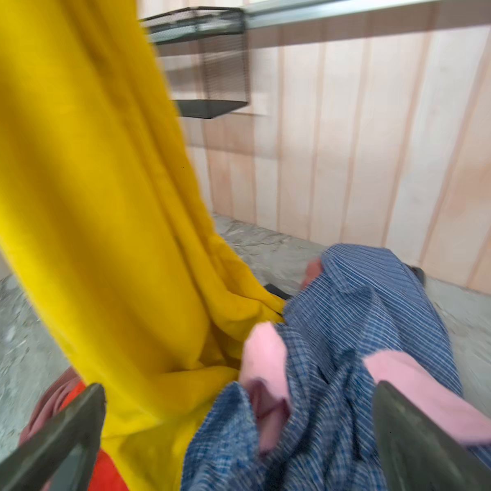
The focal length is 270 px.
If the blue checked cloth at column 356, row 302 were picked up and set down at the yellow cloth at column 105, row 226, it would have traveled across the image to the left.
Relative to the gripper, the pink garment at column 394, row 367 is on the right.
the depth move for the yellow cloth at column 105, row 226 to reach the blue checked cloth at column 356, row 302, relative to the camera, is farther
